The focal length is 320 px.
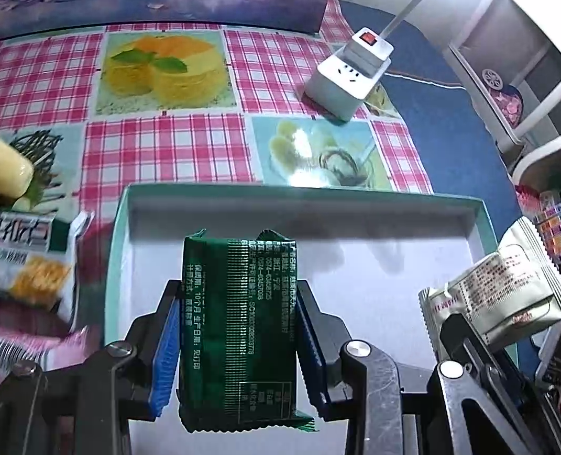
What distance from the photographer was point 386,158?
27.0 cm

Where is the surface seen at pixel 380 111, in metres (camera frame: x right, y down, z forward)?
(0.103, -0.113, 0.295)

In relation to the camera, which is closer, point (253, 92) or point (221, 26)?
point (253, 92)

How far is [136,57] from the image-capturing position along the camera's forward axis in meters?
0.233

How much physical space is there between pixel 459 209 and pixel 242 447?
247 millimetres

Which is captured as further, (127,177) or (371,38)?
(371,38)

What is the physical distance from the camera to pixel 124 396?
6.2cm

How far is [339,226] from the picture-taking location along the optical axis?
0.224 m

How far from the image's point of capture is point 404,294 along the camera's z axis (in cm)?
22.0

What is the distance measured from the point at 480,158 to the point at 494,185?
37 mm

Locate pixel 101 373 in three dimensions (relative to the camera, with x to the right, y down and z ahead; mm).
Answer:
(-42, 36, 63)

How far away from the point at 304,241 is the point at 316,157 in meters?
0.073

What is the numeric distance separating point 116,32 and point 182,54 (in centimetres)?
7.9

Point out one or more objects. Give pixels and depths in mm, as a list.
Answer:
- dark green snack pack (239, 319): 103 mm
- white power strip (351, 78): 253 mm
- pink pack (10, 353): 103 mm
- white cracker pack (28, 264): 130 mm

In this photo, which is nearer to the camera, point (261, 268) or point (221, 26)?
point (261, 268)

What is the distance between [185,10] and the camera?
0.257 meters

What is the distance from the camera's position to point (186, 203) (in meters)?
0.181

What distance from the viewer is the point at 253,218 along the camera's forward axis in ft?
0.665
